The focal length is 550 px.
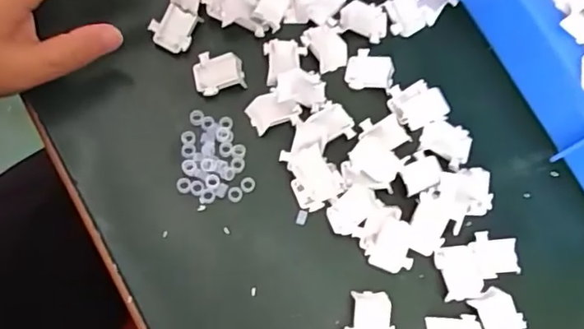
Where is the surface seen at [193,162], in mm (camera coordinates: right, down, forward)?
(-62, -1, 347)

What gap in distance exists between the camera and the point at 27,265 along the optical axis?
20.24 inches

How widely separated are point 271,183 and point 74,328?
30.3 cm

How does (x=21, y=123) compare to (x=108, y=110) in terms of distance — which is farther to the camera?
(x=21, y=123)

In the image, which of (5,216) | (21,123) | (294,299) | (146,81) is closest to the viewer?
(294,299)

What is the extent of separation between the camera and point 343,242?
34.8 cm

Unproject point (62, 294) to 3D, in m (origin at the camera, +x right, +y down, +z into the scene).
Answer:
(-0.221, 0.125, 0.526)

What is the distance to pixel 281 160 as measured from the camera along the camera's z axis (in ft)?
1.167

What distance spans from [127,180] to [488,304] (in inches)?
9.51

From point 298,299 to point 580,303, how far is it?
0.190 meters

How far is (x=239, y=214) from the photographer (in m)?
0.349

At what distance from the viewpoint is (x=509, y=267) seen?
13.90 inches

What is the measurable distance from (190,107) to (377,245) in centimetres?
15.3

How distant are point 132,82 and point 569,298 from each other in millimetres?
326

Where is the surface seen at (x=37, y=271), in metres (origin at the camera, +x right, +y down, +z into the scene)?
(-0.241, 0.101, 0.517)

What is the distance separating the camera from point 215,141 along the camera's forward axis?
0.356 m

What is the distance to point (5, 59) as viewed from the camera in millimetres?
317

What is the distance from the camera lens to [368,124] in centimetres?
36.9

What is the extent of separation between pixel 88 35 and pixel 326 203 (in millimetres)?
179

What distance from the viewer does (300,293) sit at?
0.338 metres

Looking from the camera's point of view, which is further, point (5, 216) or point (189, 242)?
point (5, 216)

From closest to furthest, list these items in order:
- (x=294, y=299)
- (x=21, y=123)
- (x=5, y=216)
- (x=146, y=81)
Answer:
(x=294, y=299) → (x=146, y=81) → (x=5, y=216) → (x=21, y=123)

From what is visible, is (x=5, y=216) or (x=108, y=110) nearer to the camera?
(x=108, y=110)
